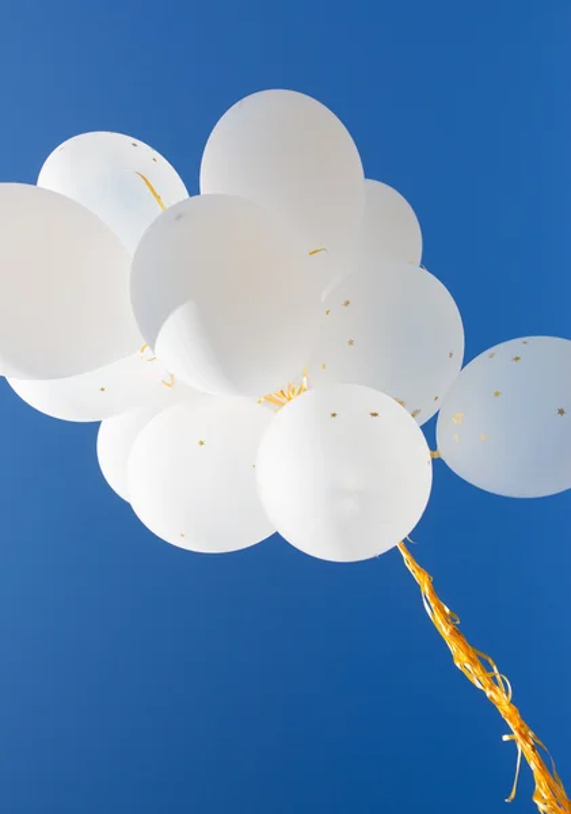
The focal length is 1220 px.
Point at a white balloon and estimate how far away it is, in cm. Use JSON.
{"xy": [225, 296], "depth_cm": 155.6}
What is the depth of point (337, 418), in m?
1.594
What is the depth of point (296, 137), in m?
1.720
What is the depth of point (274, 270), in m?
1.588
